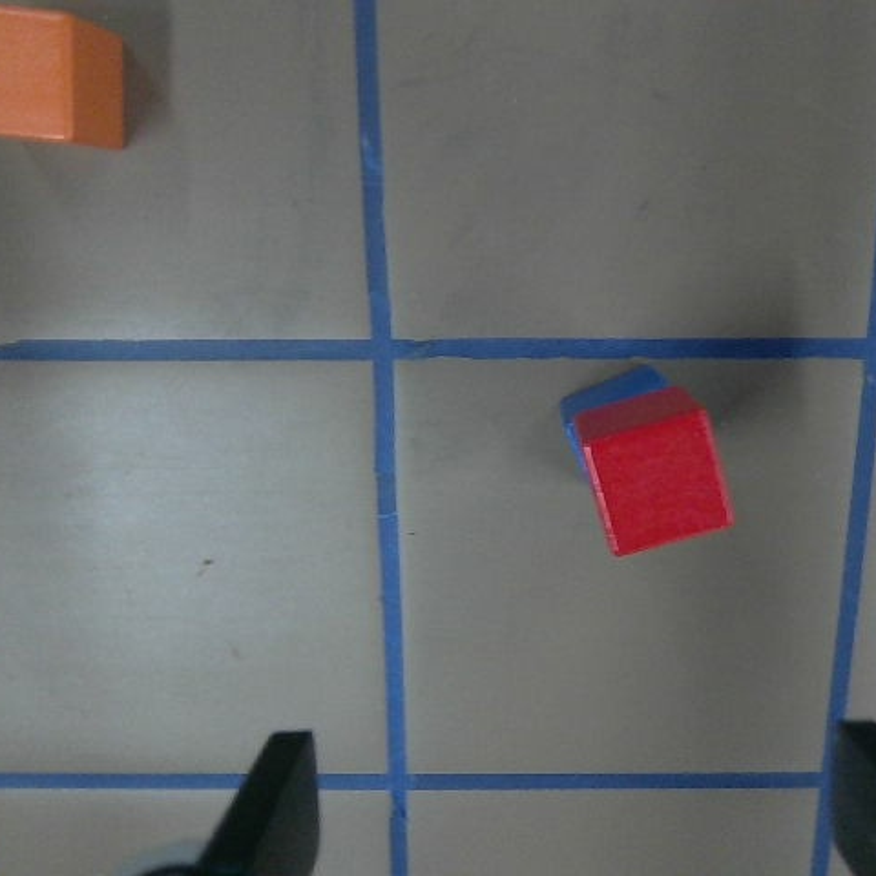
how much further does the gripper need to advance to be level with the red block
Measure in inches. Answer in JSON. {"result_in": 6.6}
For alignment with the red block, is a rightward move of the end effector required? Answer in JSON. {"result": true}
